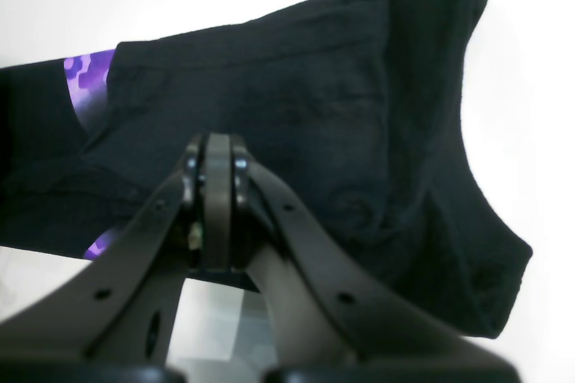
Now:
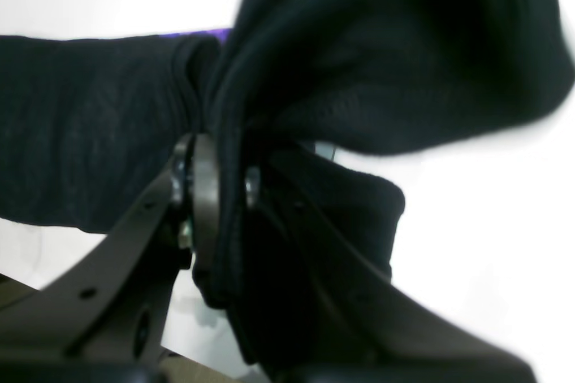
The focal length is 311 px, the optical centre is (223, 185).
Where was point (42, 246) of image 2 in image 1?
[22, 274]
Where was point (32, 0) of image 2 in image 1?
[18, 28]
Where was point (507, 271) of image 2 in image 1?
[541, 226]
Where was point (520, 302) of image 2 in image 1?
[566, 261]
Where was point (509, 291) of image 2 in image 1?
[550, 250]
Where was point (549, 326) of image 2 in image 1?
out of view
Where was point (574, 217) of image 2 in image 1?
out of view
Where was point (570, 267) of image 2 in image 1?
out of view
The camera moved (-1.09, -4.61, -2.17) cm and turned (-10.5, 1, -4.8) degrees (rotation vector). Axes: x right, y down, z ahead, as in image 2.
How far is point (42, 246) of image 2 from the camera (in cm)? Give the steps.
Same point in image 1: (22, 274)
Lens distortion: small
With the camera's turn undone = (22, 274) rotated by (10.5, -1, 4.8) degrees = (16, 199)
Disparity in y = 199 - 246 = -47 px
Pixels from centre = 199 - 185 = 14 px
Depth = (focal length × move down - pixels from centre × move ahead) / disparity = (311 × (-4.61) - 14 × (-2.17)) / (-47) = (-1433.71 - (-30.38)) / (-47) = -1403.33 / (-47) = 29.9 cm
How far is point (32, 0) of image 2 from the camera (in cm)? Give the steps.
Same point in image 1: (18, 28)
Lens distortion: small
With the camera's turn undone = (18, 28) rotated by (10.5, -1, 4.8) degrees = (1, -75)
Disparity in y = -75 - 0 = -75 px
Pixels from centre = -75 - 185 = -260 px
Depth = (focal length × move down - pixels from centre × move ahead) / disparity = (311 × (-4.61) - (-260) × (-2.17)) / (-75) = (-1433.71 - 564.2) / (-75) = -1997.91 / (-75) = 26.6 cm
